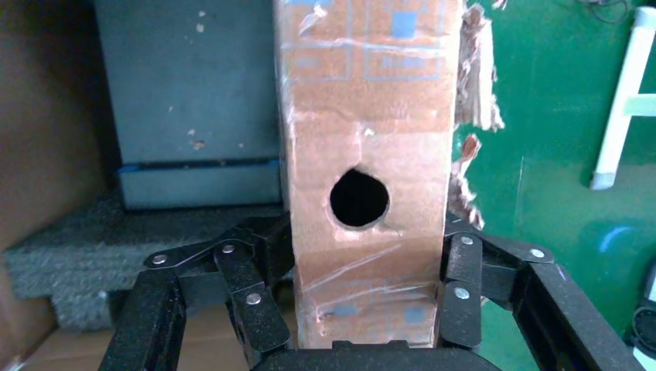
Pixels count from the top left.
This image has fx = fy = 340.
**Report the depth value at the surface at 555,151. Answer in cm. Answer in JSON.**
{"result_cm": 33.8}

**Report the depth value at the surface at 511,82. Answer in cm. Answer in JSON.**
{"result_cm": 30.6}

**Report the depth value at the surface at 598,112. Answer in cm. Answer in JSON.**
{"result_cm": 32.9}

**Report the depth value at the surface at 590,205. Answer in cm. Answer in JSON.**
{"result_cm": 36.9}

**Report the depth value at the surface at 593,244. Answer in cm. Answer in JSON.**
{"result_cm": 39.0}

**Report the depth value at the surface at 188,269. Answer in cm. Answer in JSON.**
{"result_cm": 10.7}

